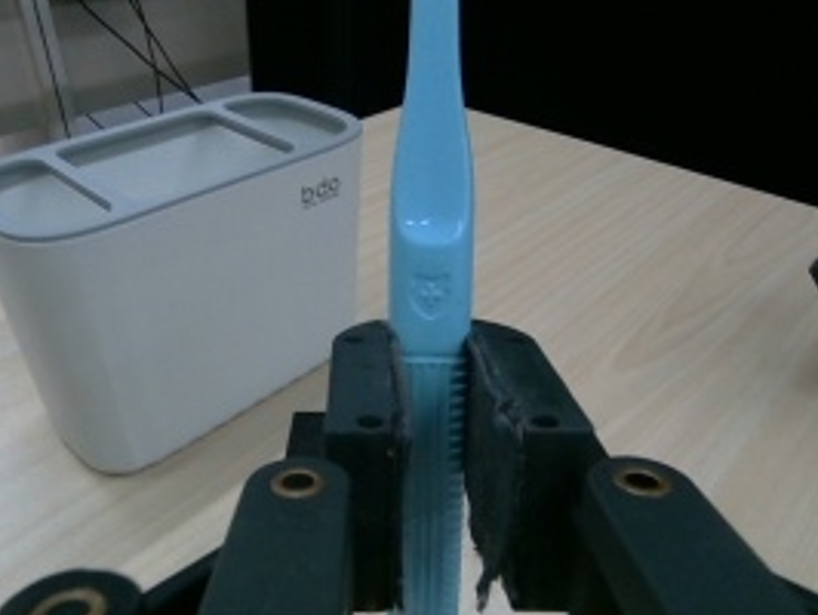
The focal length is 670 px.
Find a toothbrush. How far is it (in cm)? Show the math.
Location: (432, 238)
Opposite edges: (391, 328), (468, 329)
Size in pixels = √((468 − 391)² + (329 − 328)²) = 77 px
True size ≈ 1.1 cm
Distance = focal length × true size ÷ size in pixels = 670 × 1.1 ÷ 77 = 9.6 cm
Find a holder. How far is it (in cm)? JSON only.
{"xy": [170, 284], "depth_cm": 23.3}
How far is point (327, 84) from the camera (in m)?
1.448
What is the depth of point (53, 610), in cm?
5.6
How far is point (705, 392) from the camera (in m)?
0.317
